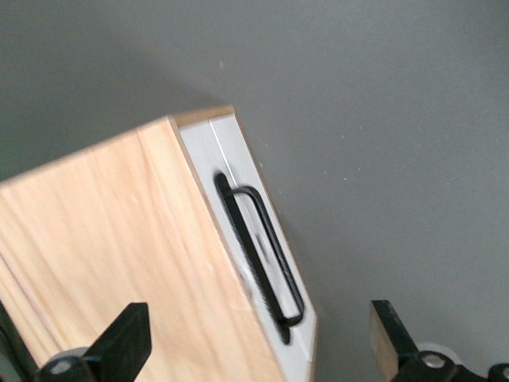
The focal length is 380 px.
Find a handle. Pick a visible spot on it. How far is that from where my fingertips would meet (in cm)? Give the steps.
Where the fingertips would meet: pixel (261, 326), depth ≈ 16.4 cm
Handle: pixel (285, 323), depth ≈ 42.1 cm
Forward = object depth - fingertip depth = 42.1 - 16.4 = 25.7 cm
Right of the fingertips ≈ 1.1 cm
Down from the fingertips ≈ 9.4 cm
Total distance = sqrt(forward^2 + right^2 + down^2) = sqrt(25.7^2 + 1.1^2 + 9.4^2) = 27.4 cm
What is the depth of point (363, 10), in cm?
47.2
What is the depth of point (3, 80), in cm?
56.4
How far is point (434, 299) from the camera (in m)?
0.558
